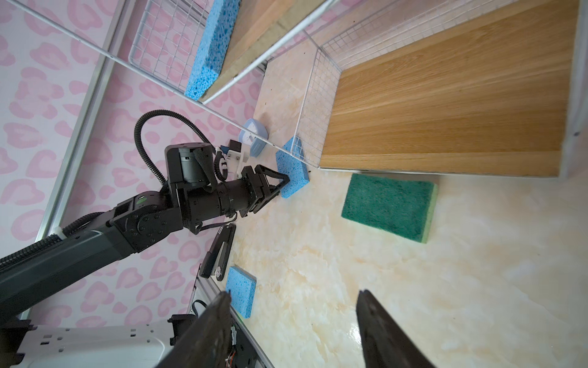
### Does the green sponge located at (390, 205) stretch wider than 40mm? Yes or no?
Yes

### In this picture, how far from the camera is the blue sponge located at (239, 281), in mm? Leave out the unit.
511

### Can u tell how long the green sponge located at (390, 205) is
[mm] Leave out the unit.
115

